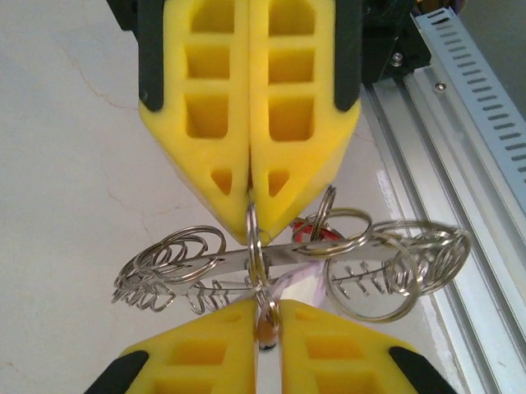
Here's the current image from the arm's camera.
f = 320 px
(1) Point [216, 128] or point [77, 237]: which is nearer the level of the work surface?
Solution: point [77, 237]
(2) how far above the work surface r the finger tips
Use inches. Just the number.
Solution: 7
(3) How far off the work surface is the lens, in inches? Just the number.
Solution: 10
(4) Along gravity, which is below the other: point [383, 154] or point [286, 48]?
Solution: point [383, 154]
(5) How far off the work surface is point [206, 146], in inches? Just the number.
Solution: 8
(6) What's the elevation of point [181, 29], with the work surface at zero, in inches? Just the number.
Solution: 9
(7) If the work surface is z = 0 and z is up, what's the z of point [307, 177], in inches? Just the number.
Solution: 8
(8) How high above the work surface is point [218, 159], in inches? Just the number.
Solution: 8
